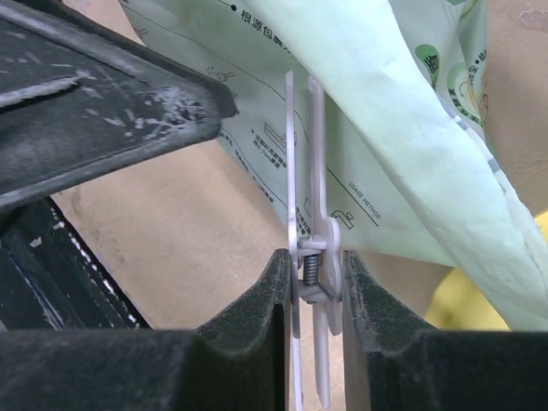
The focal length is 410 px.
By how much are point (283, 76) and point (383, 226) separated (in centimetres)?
7.9

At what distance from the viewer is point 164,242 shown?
1.145 feet

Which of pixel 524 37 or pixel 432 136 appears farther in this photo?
pixel 524 37

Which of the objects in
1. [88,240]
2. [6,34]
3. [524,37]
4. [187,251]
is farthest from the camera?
[88,240]

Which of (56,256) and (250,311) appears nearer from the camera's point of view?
(250,311)

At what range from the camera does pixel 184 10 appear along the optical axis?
17.7cm

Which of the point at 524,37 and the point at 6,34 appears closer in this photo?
the point at 6,34

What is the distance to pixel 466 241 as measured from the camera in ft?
0.316

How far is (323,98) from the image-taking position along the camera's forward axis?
166 mm

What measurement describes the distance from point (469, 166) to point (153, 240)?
0.996 feet

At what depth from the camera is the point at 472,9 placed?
0.549ft

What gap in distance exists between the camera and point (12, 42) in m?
0.103

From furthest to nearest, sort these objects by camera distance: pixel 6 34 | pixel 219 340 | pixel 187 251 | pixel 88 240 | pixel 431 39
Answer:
pixel 88 240 → pixel 187 251 → pixel 431 39 → pixel 6 34 → pixel 219 340

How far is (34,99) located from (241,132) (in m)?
0.120

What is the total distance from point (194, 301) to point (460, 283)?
8.63 inches

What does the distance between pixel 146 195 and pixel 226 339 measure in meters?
0.302

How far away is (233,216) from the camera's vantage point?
327mm

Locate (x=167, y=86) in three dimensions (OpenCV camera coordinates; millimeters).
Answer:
(-27, -31, 109)

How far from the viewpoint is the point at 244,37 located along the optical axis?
0.170 metres

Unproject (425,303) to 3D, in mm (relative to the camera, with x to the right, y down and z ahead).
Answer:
(106, 69, 271)

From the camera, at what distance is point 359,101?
97 mm

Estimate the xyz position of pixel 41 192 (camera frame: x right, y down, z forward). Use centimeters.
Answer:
(-5.8, -0.3, 10.9)

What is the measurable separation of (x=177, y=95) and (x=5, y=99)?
39mm
